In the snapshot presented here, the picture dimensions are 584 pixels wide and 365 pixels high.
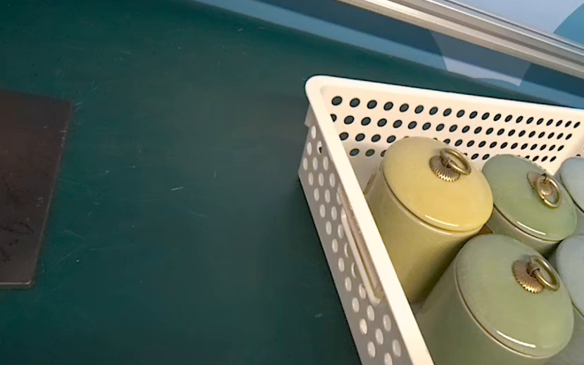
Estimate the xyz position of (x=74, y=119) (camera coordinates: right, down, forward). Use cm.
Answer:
(-13.5, -3.8, 37.0)

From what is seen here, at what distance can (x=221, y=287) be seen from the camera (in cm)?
30.7

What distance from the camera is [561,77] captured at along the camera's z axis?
0.58 metres

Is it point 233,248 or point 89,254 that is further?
point 233,248

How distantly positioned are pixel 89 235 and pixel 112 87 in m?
0.13

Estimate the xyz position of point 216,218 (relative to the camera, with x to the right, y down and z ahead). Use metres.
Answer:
(-0.045, 0.023, 0.340)

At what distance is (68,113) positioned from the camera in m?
0.37

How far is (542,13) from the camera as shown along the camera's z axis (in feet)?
1.74

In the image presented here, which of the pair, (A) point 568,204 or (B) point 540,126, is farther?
(B) point 540,126

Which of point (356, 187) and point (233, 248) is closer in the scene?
point (356, 187)

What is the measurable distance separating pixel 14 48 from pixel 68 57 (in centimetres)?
3.0

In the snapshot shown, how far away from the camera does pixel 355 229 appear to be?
10.31 inches

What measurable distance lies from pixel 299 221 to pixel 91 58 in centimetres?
19.7

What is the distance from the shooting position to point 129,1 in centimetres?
47.5

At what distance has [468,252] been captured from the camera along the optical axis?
25.3 centimetres

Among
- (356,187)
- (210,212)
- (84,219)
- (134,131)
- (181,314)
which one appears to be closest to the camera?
(356,187)

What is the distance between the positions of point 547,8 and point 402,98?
1.026 ft

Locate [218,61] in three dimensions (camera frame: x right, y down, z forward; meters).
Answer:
(-0.057, -0.098, 0.452)

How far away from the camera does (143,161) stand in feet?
1.18

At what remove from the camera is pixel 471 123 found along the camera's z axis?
1.306ft

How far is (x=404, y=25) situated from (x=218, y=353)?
0.40 metres

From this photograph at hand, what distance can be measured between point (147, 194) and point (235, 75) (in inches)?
5.78

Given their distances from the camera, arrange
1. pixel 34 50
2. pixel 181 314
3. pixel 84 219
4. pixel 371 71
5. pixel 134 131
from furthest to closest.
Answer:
1. pixel 371 71
2. pixel 34 50
3. pixel 134 131
4. pixel 84 219
5. pixel 181 314
